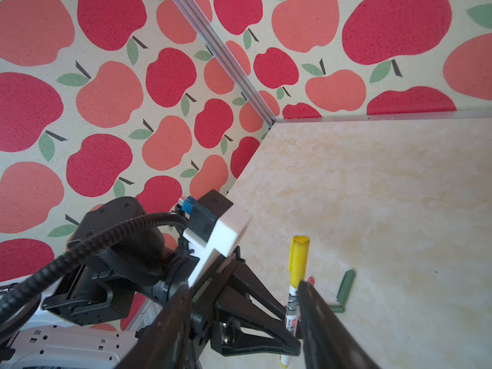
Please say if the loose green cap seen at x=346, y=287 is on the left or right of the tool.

Right

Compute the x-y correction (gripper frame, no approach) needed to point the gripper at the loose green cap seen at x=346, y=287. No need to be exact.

0.19 metres to the right, then 0.25 metres down

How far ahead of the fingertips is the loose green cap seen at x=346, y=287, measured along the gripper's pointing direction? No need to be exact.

0.18 metres

